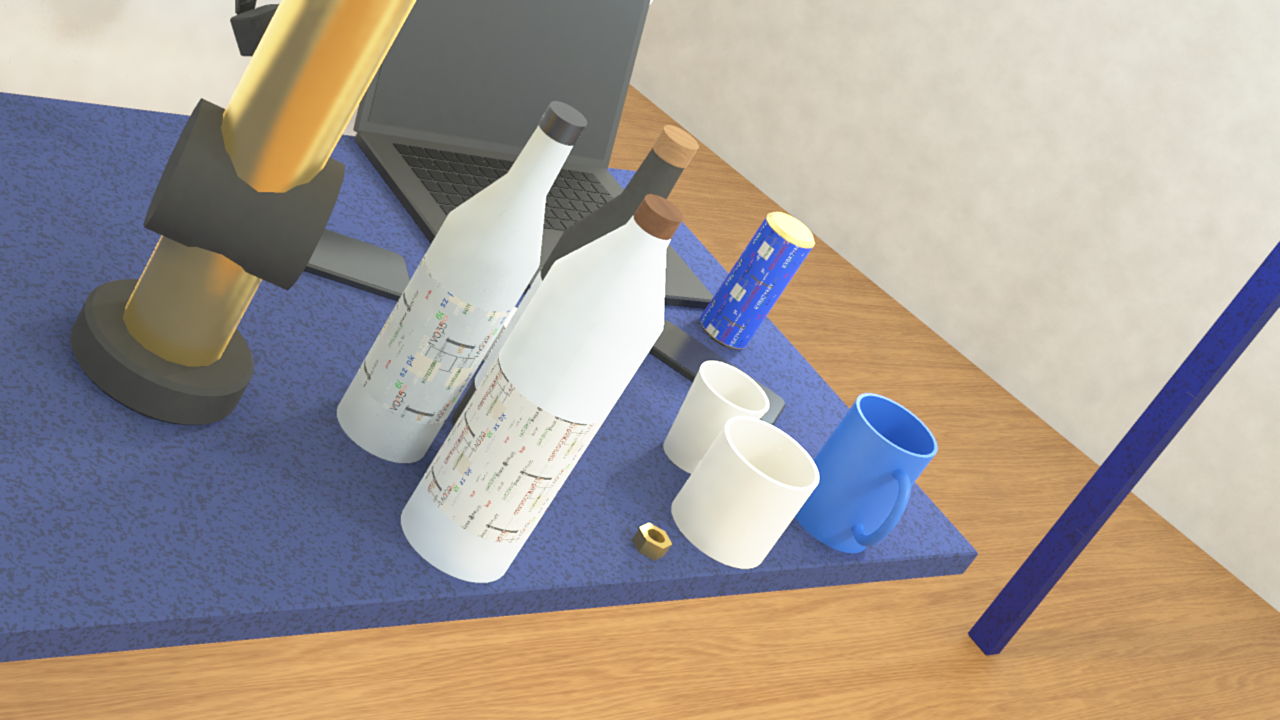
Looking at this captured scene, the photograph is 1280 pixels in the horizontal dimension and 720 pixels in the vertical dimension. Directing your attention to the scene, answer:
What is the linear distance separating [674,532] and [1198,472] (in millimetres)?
2906

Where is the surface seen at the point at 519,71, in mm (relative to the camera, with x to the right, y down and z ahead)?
(-119, -285, 2126)

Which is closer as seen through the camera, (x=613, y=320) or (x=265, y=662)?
(x=613, y=320)

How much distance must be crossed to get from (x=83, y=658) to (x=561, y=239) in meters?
1.128

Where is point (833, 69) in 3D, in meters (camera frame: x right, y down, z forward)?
(0.418, -0.628, 4.649)

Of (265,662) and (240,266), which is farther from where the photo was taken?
(265,662)

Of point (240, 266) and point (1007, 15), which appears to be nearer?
point (240, 266)

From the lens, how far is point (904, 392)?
431.1 centimetres

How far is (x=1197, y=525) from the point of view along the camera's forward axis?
4.455m

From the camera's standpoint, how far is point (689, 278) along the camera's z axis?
2136 millimetres

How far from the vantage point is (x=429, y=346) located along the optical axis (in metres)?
1.571

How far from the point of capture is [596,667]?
3008 millimetres

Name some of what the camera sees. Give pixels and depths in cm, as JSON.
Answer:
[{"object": "can", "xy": [757, 280], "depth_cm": 204.2}, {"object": "cup", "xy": [711, 411], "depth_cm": 181.0}]

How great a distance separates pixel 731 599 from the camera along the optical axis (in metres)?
3.339

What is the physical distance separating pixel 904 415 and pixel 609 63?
0.539 metres

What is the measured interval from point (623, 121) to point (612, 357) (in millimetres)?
3274

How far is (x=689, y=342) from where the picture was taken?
2.029m

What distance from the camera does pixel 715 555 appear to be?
1751 mm
